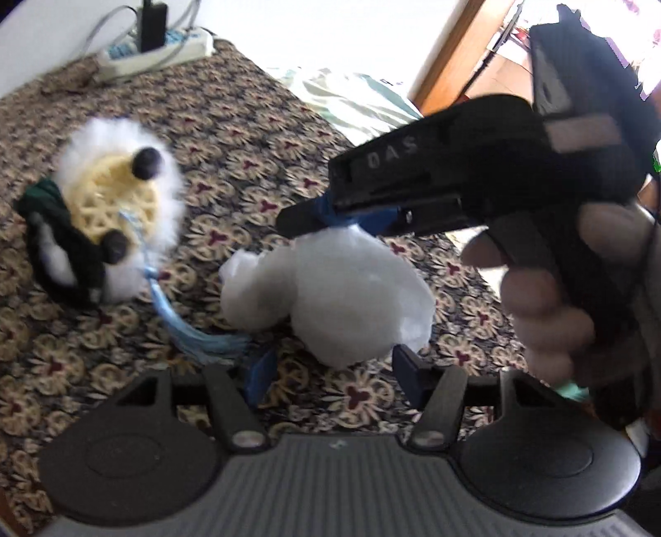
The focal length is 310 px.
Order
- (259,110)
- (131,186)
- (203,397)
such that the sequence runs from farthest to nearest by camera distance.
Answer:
(259,110) > (131,186) > (203,397)

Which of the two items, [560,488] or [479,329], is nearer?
[560,488]

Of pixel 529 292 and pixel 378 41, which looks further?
pixel 378 41

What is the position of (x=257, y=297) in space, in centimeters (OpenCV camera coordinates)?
(-4.2, 1.2, 15.2)

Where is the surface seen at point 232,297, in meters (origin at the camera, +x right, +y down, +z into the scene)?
(-0.056, 0.012, 0.152)

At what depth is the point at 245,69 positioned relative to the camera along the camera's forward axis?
335mm

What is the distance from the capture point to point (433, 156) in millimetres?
89

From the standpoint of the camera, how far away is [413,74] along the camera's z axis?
1.021 m

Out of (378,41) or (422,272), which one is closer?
(422,272)

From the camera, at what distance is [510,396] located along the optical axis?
7.1 centimetres

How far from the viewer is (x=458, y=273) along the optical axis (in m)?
0.254

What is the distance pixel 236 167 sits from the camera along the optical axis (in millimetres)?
237

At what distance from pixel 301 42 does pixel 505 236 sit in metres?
0.765

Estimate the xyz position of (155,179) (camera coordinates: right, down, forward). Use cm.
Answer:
(-10.4, -5.3, 14.4)

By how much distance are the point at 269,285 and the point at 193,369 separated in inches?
2.60

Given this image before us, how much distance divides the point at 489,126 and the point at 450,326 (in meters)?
0.171

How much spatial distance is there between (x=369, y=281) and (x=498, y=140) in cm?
8.9

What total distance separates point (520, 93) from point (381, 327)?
2.442 metres

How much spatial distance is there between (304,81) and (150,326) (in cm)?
62.4

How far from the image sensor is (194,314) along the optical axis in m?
0.167

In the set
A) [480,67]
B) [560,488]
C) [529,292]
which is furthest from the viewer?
[480,67]

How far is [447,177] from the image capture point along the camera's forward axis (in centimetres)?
9.7

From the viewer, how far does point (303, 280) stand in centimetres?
15.0
